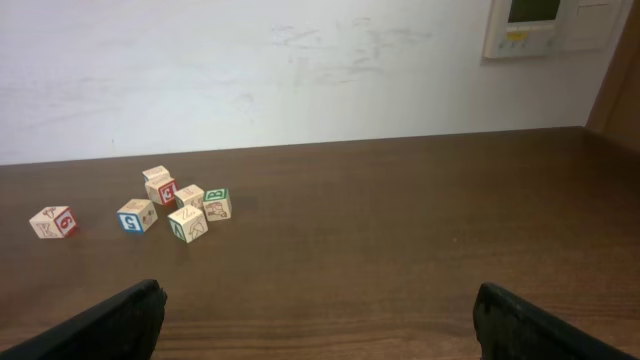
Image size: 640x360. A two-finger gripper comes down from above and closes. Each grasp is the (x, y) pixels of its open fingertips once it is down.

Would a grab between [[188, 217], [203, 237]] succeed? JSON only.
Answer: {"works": true}

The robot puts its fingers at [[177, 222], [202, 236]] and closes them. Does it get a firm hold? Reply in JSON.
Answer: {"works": true}

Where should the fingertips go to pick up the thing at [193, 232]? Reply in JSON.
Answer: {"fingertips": [[156, 231], [224, 226]]}

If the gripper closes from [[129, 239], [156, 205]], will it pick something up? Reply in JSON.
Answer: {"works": true}

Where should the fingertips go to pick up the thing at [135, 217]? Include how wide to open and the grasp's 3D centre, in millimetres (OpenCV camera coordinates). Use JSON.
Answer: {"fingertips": [[115, 241], [162, 204]], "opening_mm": 81, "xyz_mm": [-230, 55, 420]}

